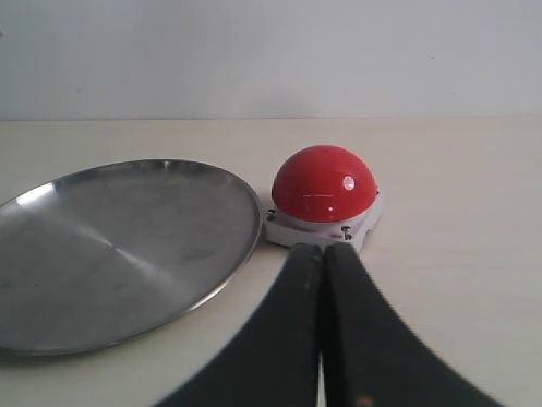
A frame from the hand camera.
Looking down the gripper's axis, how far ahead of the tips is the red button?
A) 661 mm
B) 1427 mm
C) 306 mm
C) 306 mm

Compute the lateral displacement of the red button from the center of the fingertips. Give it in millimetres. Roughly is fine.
Right by 7 mm.

